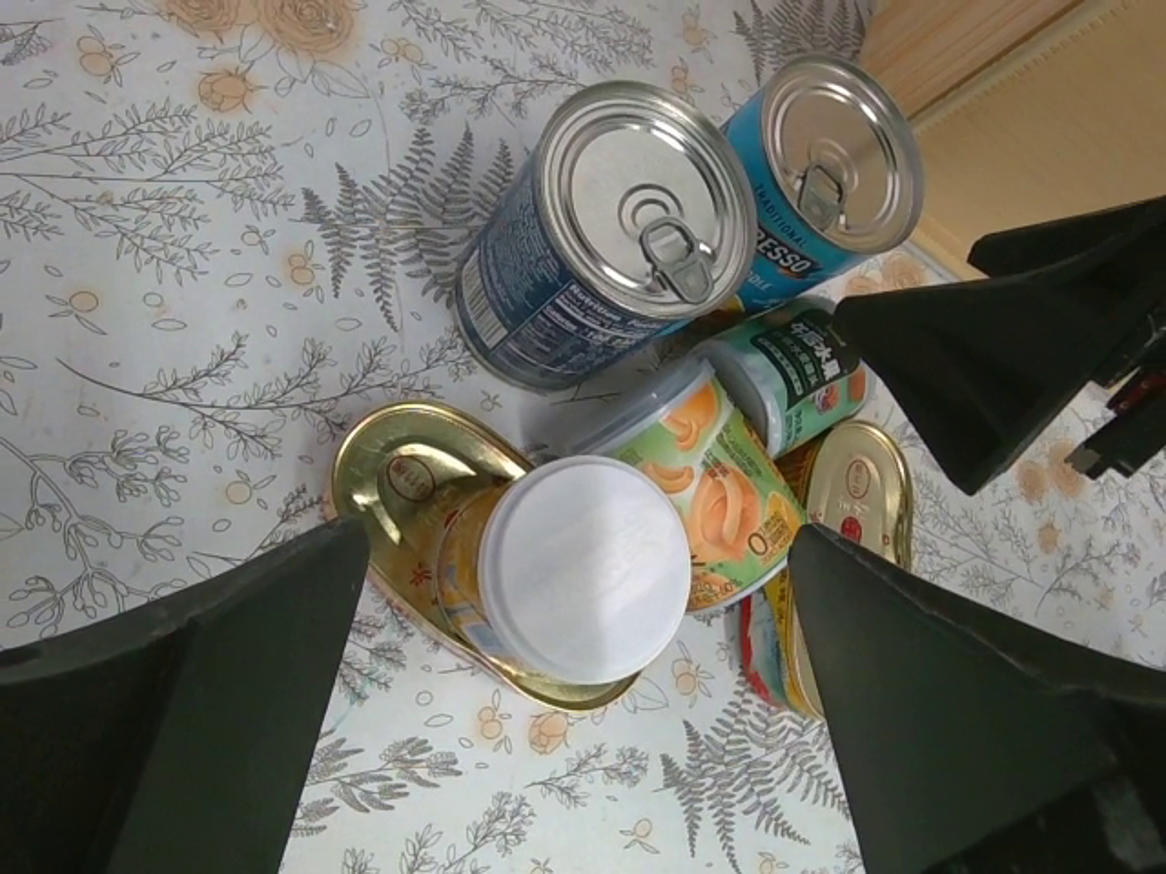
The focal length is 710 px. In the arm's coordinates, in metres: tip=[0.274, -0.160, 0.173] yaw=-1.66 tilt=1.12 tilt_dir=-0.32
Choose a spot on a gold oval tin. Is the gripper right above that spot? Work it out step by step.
Gold oval tin: pixel (410, 463)
Where the gripper would land: (492, 546)
Error right in the image ≈ -0.010 m
Error up in the image ≈ 0.033 m
Image right, in the arm's axes = (cos(yaw), sin(yaw)) = (cos(-1.66), sin(-1.66)) = (-0.089, -0.996)
Image up, in the arm's axes = (-sin(yaw), cos(yaw)) = (0.996, -0.089)
Move = error right * image right + error up * image up = -0.010 * (-0.089, -0.996) + 0.033 * (0.996, -0.089) = (0.034, 0.007) m
Goal = tip + move = (0.274, -0.160) + (0.034, 0.007) = (0.308, -0.153) m
Distance to move = sqrt(0.034^2 + 0.007^2) = 0.035 m
Lined up (within 0.02 m)? 0.035 >= 0.02, so no
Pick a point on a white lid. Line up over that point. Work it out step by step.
White lid: pixel (585, 572)
Where the gripper would land: (492, 546)
Error right in the image ≈ 0.027 m
Error up in the image ≈ -0.007 m
Image right, in the arm's axes = (cos(yaw), sin(yaw)) = (cos(-1.66), sin(-1.66)) = (-0.089, -0.996)
Image up, in the arm's axes = (-sin(yaw), cos(yaw)) = (0.996, -0.089)
Move = error right * image right + error up * image up = 0.027 * (-0.089, -0.996) + (-0.007) * (0.996, -0.089) = (-0.009, -0.026) m
Goal = tip + move = (0.274, -0.160) + (-0.009, -0.026) = (0.265, -0.186) m
Distance to move = sqrt((-0.009)^2 + (-0.026)^2) = 0.028 m
Lined up to begin with (within 0.02 m)? 0.028 >= 0.02, so no
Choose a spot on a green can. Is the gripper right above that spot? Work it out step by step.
Green can: pixel (791, 374)
Where the gripper would land: (492, 546)
Error right in the image ≈ 0.146 m
Error up in the image ≈ 0.080 m
Image right, in the arm's axes = (cos(yaw), sin(yaw)) = (cos(-1.66), sin(-1.66)) = (-0.089, -0.996)
Image up, in the arm's axes = (-sin(yaw), cos(yaw)) = (0.996, -0.089)
Move = error right * image right + error up * image up = 0.146 * (-0.089, -0.996) + 0.080 * (0.996, -0.089) = (0.067, -0.153) m
Goal = tip + move = (0.274, -0.160) + (0.067, -0.153) = (0.341, -0.313) m
Distance to move = sqrt(0.067^2 + (-0.153)^2) = 0.167 m
Lined up (within 0.02 m)? 0.167 >= 0.02, so no
